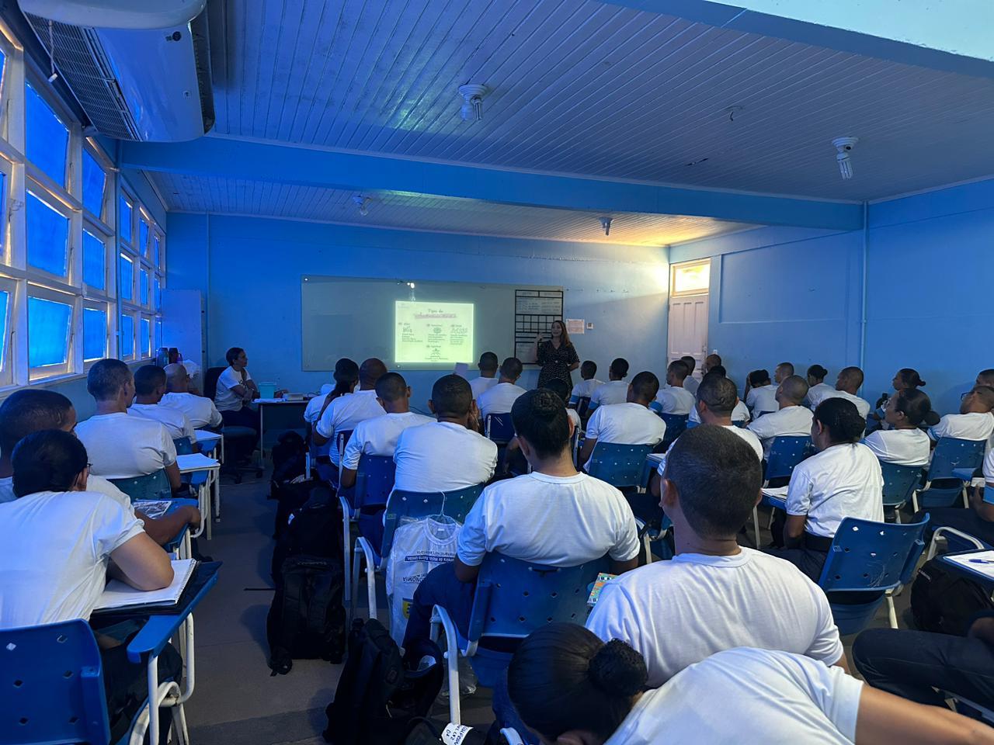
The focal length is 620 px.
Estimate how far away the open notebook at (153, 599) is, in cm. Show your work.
Edge pixels: (93, 609), (191, 577)
Actual size ≈ 27.2 cm
Size in the image = √((191 - 93)² + (609 - 577)²) = 103 px
Depth = focal length · actual size / size in the image = 620 · 27.2 / 103 = 163.7 cm
